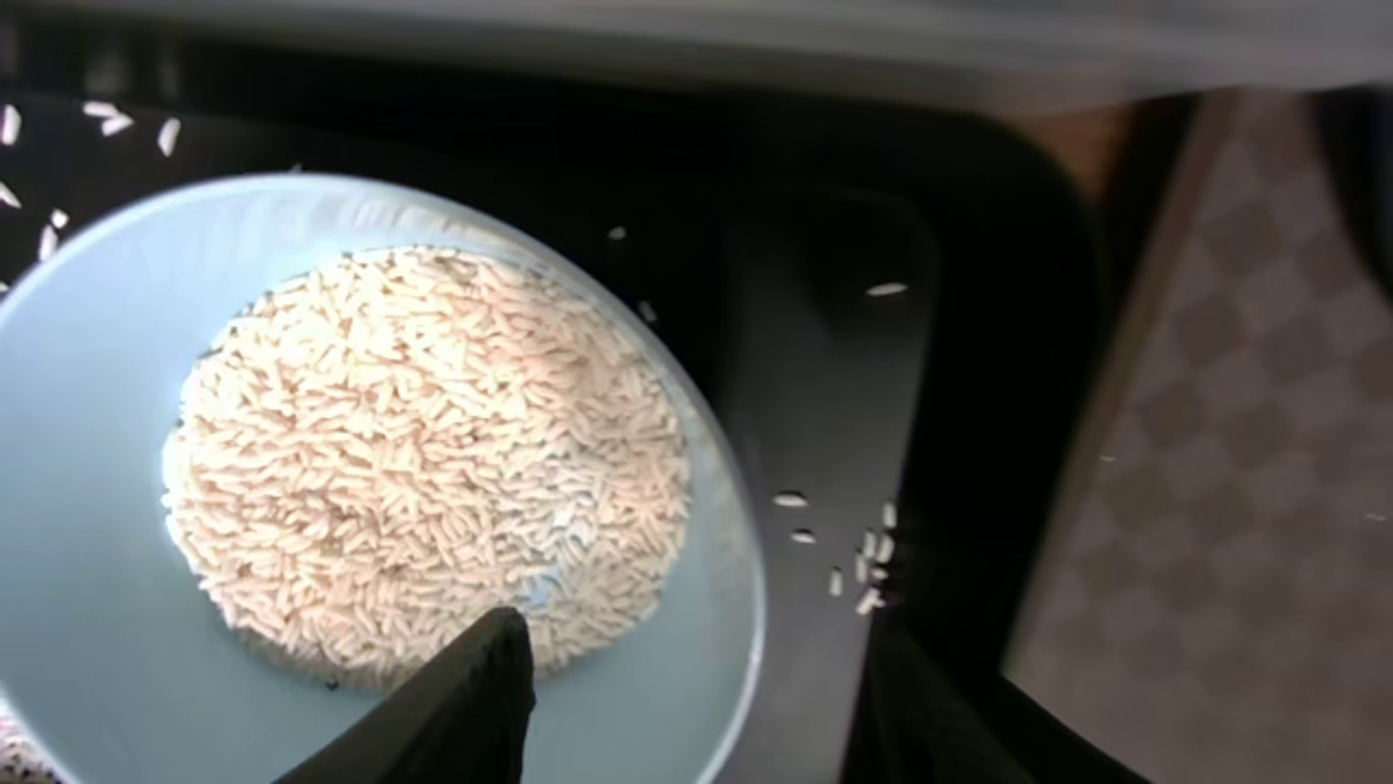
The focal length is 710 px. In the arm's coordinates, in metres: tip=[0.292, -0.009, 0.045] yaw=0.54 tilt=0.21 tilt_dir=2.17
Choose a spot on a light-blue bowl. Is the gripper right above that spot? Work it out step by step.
Light-blue bowl: at (146, 704)
Spot straight below the gripper: (699, 517)
Offset right in the picture ≈ -0.097 m
Offset up in the picture ≈ -0.029 m
Picture right, in the arm's axes = (cos(yaw), sin(yaw)) = (cos(0.54), sin(0.54)) = (0.858, 0.514)
Picture up, in the arm's axes = (-sin(yaw), cos(yaw)) = (-0.514, 0.858)
Move = offset right × picture right + offset up × picture up = -0.097 × (0.858, 0.514) + (-0.029) × (-0.514, 0.858) = (-0.068, -0.075) m
Goal = tip + move = (0.292, -0.009) + (-0.068, -0.075) = (0.224, -0.084) m
Length of the move = √((-0.068)² + (-0.075)²) = 0.101 m
Lined up (within 0.02 m)? 0.101 ≥ 0.02, so no
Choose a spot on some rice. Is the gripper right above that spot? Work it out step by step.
Rice: at (427, 464)
Spot straight below the gripper: (699, 517)
Offset right in the picture ≈ -0.052 m
Offset up in the picture ≈ 0.009 m
Picture right, in the arm's axes = (cos(yaw), sin(yaw)) = (cos(0.54), sin(0.54)) = (0.858, 0.514)
Picture up, in the arm's axes = (-sin(yaw), cos(yaw)) = (-0.514, 0.858)
Move = offset right × picture right + offset up × picture up = -0.052 × (0.858, 0.514) + 0.009 × (-0.514, 0.858) = (-0.049, -0.019) m
Goal = tip + move = (0.292, -0.009) + (-0.049, -0.019) = (0.243, -0.028) m
Length of the move = √((-0.049)² + (-0.019)²) = 0.053 m
Lined up (within 0.02 m)? 0.053 ≥ 0.02, so no
